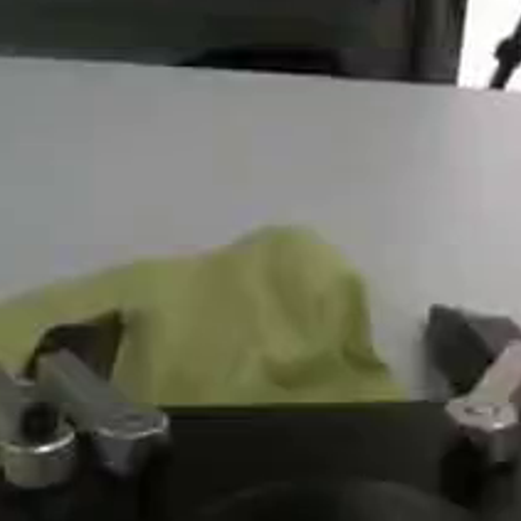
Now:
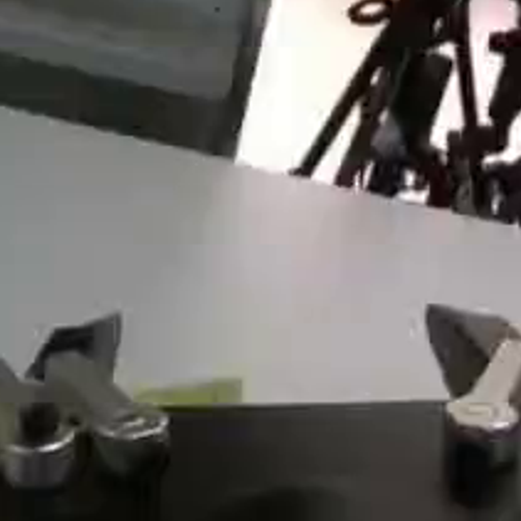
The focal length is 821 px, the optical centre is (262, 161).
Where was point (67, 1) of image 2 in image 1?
out of view
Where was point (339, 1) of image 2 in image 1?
out of view
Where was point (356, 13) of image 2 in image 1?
out of view
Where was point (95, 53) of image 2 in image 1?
out of view
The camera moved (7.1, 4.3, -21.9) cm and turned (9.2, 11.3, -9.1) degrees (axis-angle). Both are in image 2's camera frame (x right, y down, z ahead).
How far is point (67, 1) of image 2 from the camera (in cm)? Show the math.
Same point in image 1: out of view, so can't triangulate
Estimated depth ≈ 121.0 cm
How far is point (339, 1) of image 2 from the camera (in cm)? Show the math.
Same point in image 1: out of view, so can't triangulate
Estimated depth ≈ 142.4 cm
